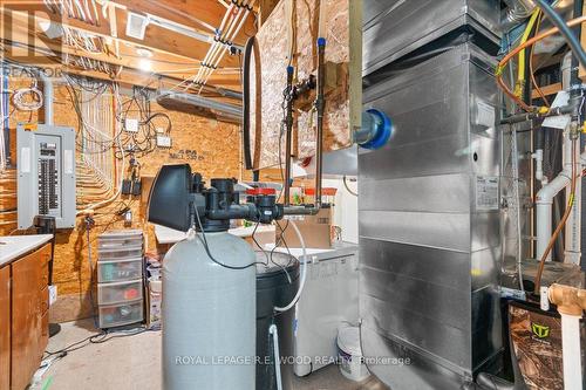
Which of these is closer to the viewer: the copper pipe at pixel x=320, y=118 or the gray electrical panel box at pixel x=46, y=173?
the copper pipe
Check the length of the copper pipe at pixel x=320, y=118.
around 2.0 ft
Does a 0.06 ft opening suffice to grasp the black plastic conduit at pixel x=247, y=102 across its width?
no
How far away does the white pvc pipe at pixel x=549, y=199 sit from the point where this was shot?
around 4.5 ft
